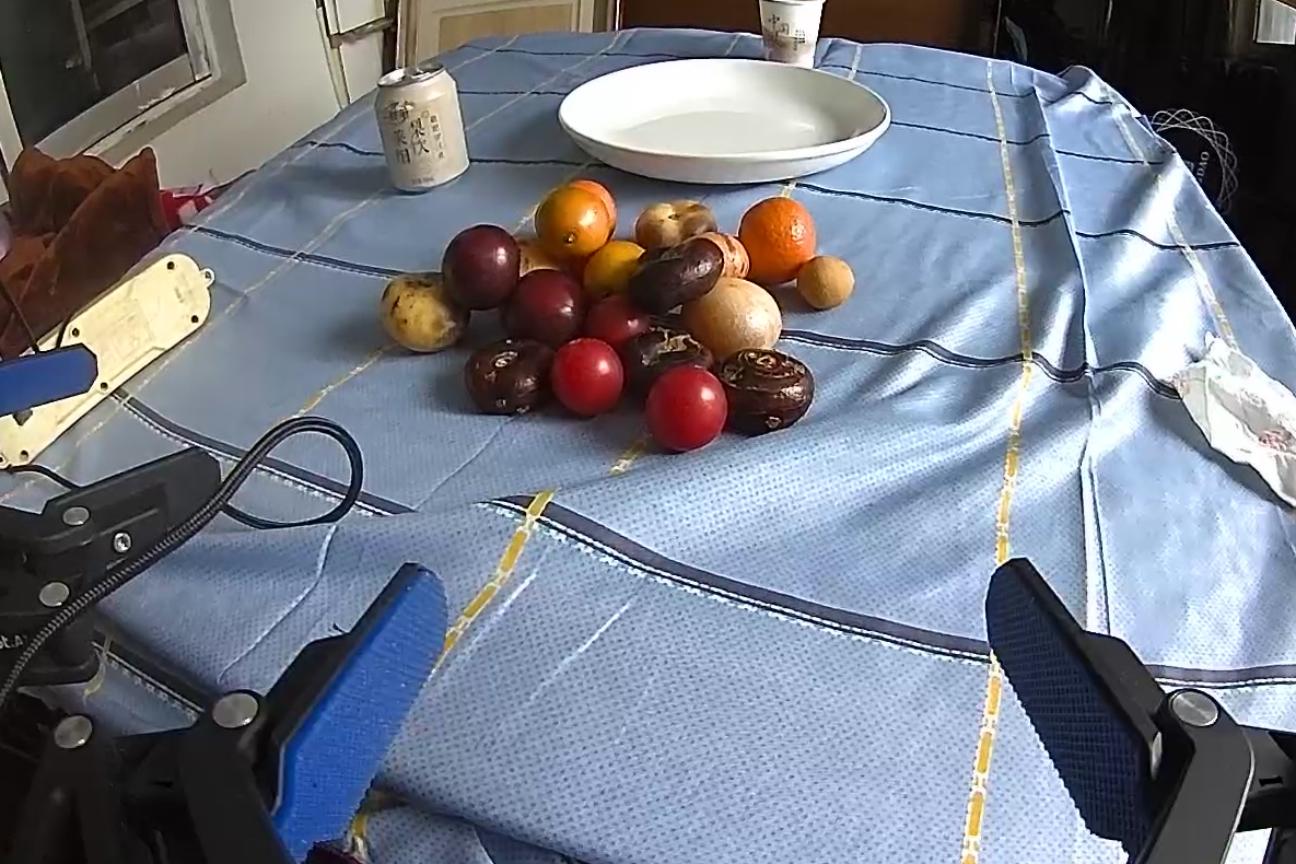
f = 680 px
Prompt: Suppose the image is rotated 180 degrees. Which of the small red fruit at (688, 405) or the paper cup would end up nearer the bottom edge?
Response: The paper cup

Prompt: A robot must reject the incorrect claim about distance to the camera. Which does it reject: the small red fruit at (688, 405) is nearer or the paper cup is nearer?
Response: The paper cup is nearer

Prompt: If you swept your eyes up from the bottom edge of the picture, which of the dark chestnut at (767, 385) or the paper cup would you come to first?
Response: The dark chestnut

Prompt: Rebuilding this photo as paper cutout layers, should the small red fruit at (688, 405) be placed in front of the paper cup?
Response: Yes

